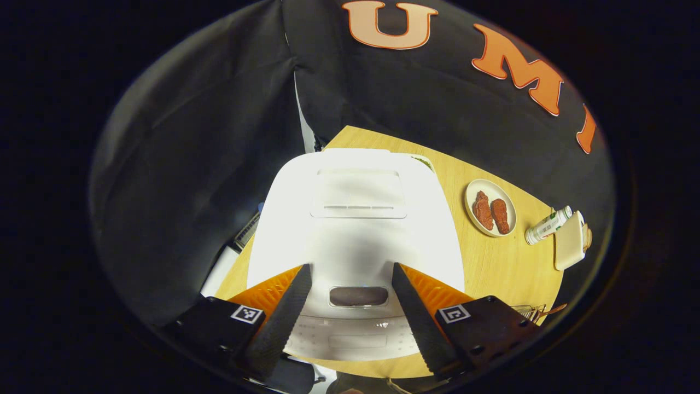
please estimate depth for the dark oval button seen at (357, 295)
139 millimetres

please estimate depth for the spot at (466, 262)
305 millimetres

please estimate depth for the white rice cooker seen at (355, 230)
179 millimetres

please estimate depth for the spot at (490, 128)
409 millimetres

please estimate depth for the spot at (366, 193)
207 millimetres

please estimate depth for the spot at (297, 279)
122 millimetres

